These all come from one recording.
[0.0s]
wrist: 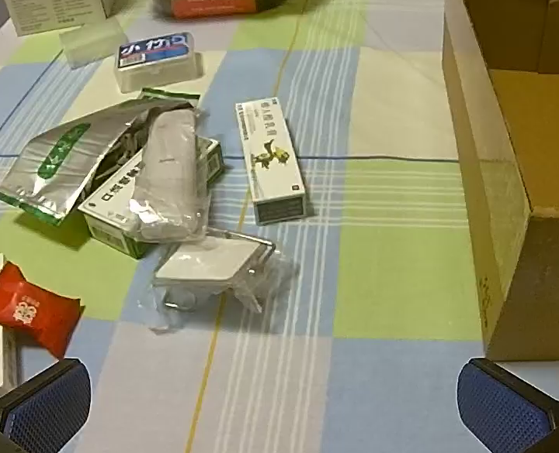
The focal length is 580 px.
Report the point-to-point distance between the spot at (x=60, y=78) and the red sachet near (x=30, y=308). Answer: 347 mm or so.
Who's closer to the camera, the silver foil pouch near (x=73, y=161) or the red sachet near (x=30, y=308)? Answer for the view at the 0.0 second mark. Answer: The closer one is the red sachet.
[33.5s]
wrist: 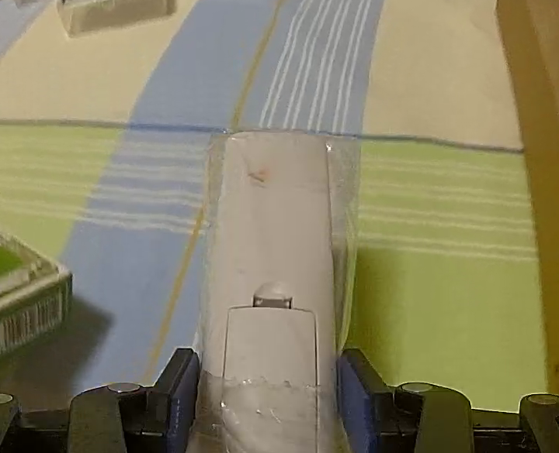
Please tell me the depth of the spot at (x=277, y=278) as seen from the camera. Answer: About 153 mm from the camera.
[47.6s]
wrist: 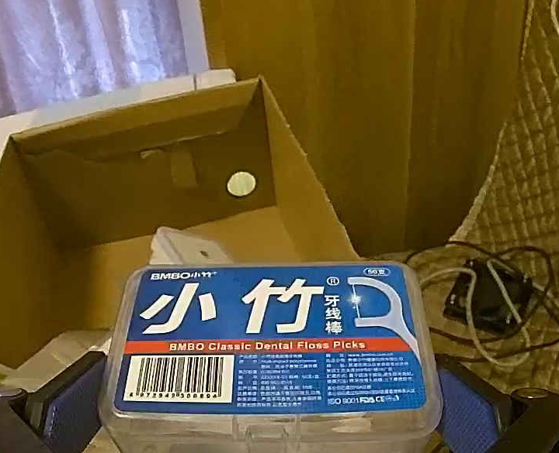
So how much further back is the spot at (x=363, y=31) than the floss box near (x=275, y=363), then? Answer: Depth difference is 656 mm.
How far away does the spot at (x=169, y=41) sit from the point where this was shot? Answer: Estimated at 1559 mm.
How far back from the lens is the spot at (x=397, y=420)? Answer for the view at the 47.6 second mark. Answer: Close to 114 mm.
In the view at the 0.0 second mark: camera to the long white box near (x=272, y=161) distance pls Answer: The depth is 442 mm.
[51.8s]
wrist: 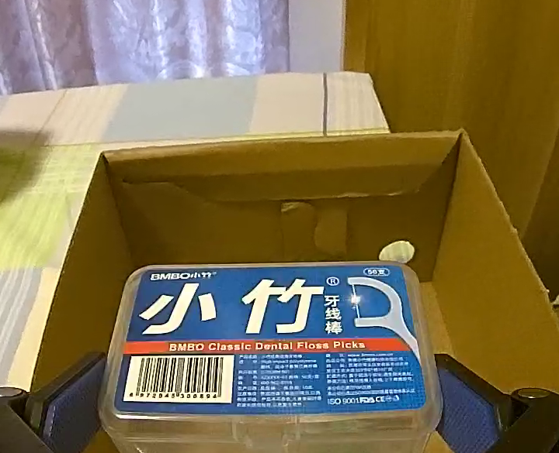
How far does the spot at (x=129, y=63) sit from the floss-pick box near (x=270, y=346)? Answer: 1506 mm
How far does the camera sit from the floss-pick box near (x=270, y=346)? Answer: I'd say 127 mm.
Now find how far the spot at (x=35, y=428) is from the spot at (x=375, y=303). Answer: About 80 mm, straight-line.
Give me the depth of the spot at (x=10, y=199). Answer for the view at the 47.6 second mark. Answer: The depth is 397 mm.
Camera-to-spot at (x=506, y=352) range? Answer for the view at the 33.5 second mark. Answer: Its depth is about 235 mm.
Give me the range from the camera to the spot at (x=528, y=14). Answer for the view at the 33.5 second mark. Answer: Looks like 277 mm.
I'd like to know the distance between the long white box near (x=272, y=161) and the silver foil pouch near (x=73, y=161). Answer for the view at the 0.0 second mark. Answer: It comes to 157 mm.
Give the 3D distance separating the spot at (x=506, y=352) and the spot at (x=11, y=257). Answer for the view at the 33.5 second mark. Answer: They're about 216 mm apart.
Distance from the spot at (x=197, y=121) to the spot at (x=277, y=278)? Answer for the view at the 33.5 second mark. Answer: approx 210 mm
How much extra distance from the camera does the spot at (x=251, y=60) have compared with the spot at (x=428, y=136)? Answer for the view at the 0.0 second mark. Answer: Depth difference is 107 mm.
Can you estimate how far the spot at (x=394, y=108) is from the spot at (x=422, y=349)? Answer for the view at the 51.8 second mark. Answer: Roughly 584 mm.
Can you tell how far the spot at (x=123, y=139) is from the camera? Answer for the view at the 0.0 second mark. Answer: Looks like 450 mm.
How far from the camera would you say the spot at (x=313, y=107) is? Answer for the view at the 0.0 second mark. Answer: About 524 mm from the camera.
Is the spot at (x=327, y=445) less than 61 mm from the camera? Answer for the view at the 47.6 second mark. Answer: No.
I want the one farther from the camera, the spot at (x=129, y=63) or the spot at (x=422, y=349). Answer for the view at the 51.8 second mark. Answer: The spot at (x=129, y=63) is further.
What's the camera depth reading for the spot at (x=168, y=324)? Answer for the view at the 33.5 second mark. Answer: Looks like 259 mm.
